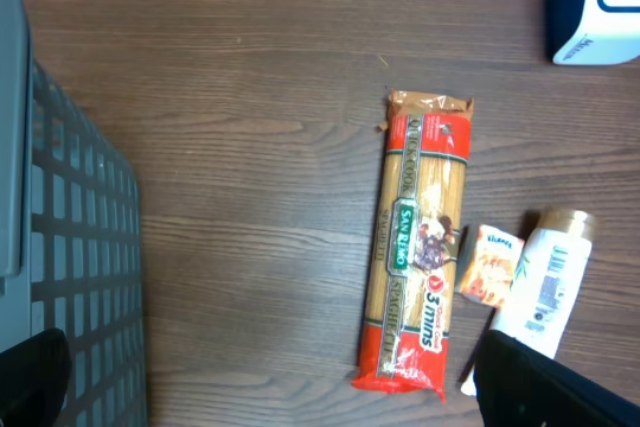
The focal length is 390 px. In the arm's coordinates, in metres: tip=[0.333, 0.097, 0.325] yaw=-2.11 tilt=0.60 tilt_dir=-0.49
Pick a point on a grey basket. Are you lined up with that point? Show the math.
Grey basket: at (13, 256)
Going straight down, the gripper lands at: (276, 288)
Error right in the picture ≈ -0.111 m
Error up in the picture ≈ 0.023 m
Picture right, in the arm's axes = (cos(yaw), sin(yaw)) = (cos(-2.11), sin(-2.11)) = (-0.513, -0.858)
Picture up, in the arm's axes = (-sin(yaw), cos(yaw)) = (0.858, -0.513)
Move = error right * picture right + error up * picture up = -0.111 * (-0.513, -0.858) + 0.023 * (0.858, -0.513) = (0.077, 0.083) m
New position = tip + move = (0.333, 0.097) + (0.077, 0.083) = (0.410, 0.180) m
Length of the move = sqrt(0.077^2 + 0.083^2) = 0.113 m
Lined up (within 0.02 m)? 0.113 >= 0.02, so no
